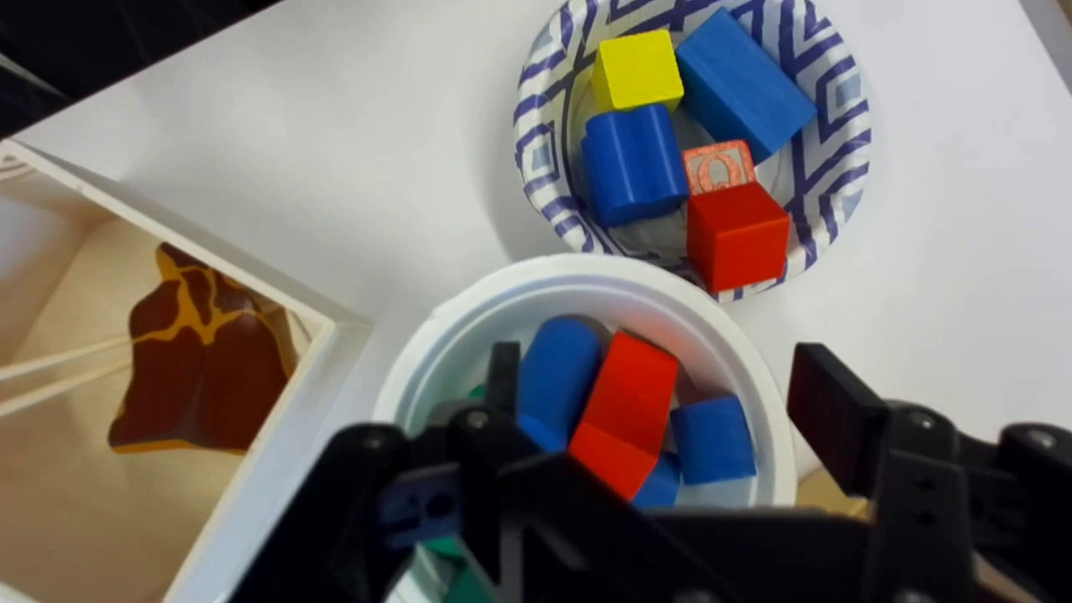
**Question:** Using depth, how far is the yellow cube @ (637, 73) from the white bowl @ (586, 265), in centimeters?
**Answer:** Approximately 9.1 centimeters

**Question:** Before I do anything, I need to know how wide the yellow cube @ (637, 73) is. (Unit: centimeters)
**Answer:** Approximately 3.8 centimeters

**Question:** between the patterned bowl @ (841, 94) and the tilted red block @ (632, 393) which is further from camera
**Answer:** The patterned bowl

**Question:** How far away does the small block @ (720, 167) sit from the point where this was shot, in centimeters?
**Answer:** Approximately 25.9 centimeters

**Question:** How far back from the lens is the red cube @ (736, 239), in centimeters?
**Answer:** Approximately 23.0 centimeters

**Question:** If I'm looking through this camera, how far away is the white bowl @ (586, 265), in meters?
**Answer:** Approximately 0.220 meters

